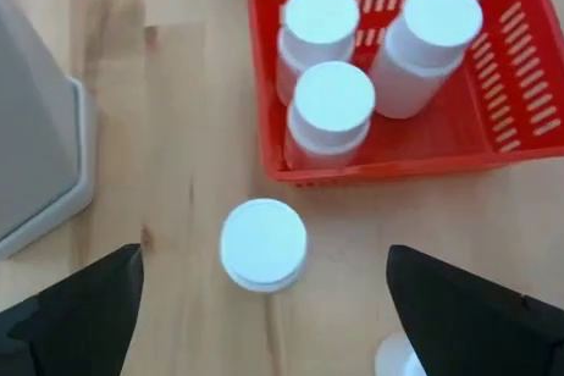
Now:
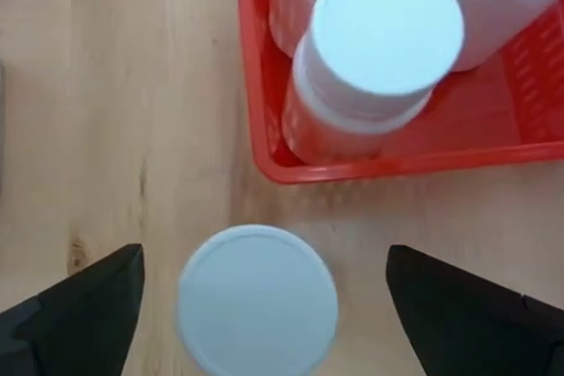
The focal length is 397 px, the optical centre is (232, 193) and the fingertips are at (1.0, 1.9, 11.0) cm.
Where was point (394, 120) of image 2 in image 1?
[345, 145]
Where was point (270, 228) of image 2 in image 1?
[271, 200]
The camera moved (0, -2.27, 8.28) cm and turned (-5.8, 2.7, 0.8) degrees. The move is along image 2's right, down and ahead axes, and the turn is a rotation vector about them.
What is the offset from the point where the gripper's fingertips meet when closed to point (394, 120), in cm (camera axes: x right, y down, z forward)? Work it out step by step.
In image 1: (345, 145)
Lens distortion: small
With the camera's turn undone = (345, 145) rotated by (5.8, -2.7, -0.8) degrees = (326, 103)
Parallax in x = 326 - 394 = -68 px
Pixels from centre = 326 - 232 = 94 px
Depth = (focal length * move right - pixels from centre * move ahead) / parallax = (397 * 0 - 94 * 8.28) / (-68) = (0 - 778.32) / (-68) = -778.32 / (-68) = 11.4 cm
Right of the camera = (x - centre x) * depth / focal length = (394 - 232) * 11.4 / 397 = 4.7 cm
Down from the camera = (y - centre y) * depth / focal length = (120 - 193) * 11.4 / 397 = -2.1 cm
From the fingertips = (right, down, depth) - fingertips = (4.7, -2.1, 11.4) - (1.0, 1.9, 11.0) = (3.7, -4.0, 0.4) cm
Between the fingers? no
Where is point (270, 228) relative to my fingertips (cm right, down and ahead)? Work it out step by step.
In image 1: (271, 200)
Lens distortion: small
With the camera's turn undone = (271, 200) rotated by (5.8, -2.7, -0.8) degrees = (252, 159)
Parallax in y = 159 - 228 = -69 px
Pixels from centre = 159 - 193 = -34 px
Depth = (focal length * move down - pixels from centre * move ahead) / parallax = (397 * (-2.27) - (-34) * 8.28) / (-69) = (-901.19 - (-281.52)) / (-69) = -619.67 / (-69) = 9.0 cm
Right of the camera = (x - centre x) * depth / focal length = (270 - 232) * 9.0 / 397 = 0.9 cm
Down from the camera = (y - centre y) * depth / focal length = (228 - 193) * 9.0 / 397 = 0.8 cm
From the fingertips = (right, down, depth) - fingertips = (0.9, 0.8, 9.0) - (1.0, 1.9, 11.0) = (-0.1, -1.1, -2.0) cm
Between the fingers? maybe
